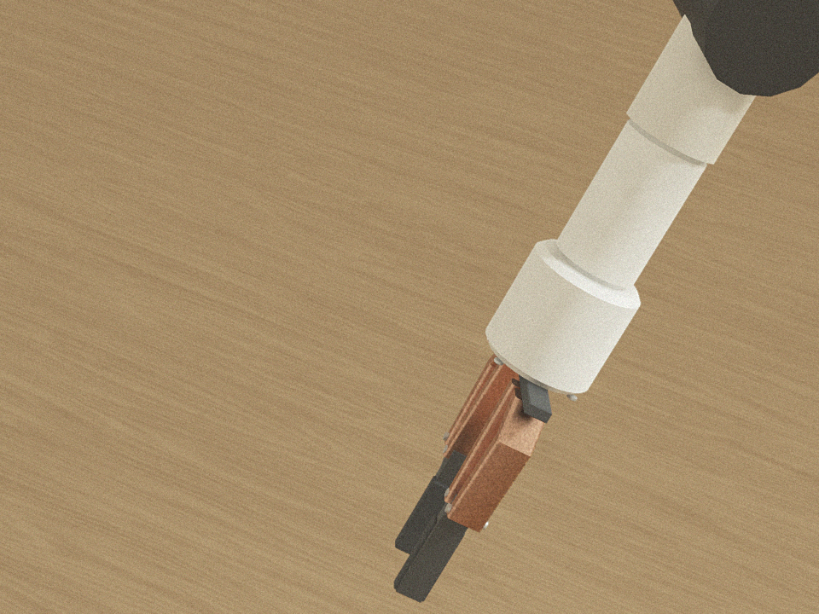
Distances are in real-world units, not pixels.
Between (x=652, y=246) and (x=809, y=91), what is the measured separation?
12.955ft

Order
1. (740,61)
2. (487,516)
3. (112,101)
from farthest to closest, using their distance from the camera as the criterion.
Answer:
(112,101), (487,516), (740,61)

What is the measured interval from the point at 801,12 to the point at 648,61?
3924mm

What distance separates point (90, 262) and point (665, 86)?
2.683 metres

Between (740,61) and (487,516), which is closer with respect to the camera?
(740,61)

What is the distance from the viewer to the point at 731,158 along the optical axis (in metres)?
4.077

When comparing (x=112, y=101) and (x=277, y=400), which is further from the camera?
(x=112, y=101)

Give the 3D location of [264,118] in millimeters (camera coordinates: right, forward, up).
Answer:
(-359, 3902, 464)

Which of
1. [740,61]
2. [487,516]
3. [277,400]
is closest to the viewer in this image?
[740,61]

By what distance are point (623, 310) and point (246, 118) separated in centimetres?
323.6

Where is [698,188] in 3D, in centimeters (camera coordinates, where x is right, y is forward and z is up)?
(71.4, 391.1, 29.2)

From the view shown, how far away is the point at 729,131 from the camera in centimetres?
70.8

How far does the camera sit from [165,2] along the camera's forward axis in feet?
14.417

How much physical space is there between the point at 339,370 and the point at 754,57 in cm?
242.3

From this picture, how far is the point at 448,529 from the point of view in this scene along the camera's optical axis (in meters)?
0.769

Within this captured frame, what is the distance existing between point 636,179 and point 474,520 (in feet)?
0.583

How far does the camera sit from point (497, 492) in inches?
29.16

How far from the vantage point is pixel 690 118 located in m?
0.697

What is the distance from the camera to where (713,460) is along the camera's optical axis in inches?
118.18

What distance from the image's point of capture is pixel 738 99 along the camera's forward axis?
0.697 m

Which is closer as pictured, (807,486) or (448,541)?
(448,541)

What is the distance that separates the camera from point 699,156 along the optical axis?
706 millimetres

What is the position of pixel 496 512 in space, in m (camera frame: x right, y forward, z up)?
(0.154, 2.788, -0.363)
